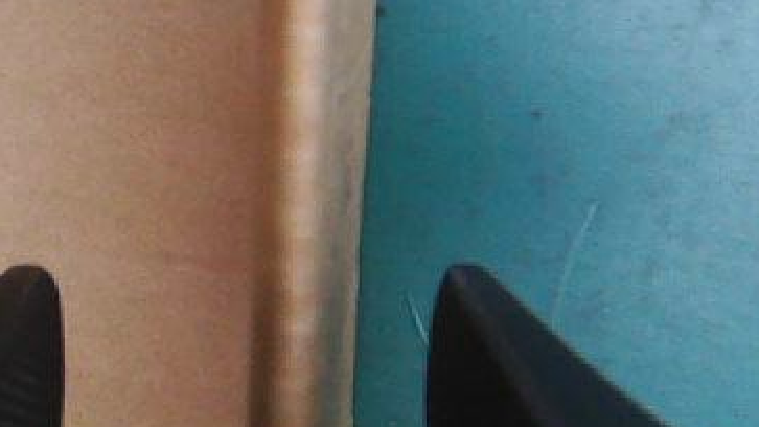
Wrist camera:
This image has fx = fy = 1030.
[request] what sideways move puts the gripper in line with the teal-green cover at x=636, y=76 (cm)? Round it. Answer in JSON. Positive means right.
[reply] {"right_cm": 6}
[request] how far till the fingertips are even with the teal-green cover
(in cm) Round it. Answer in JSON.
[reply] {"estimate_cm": 5}
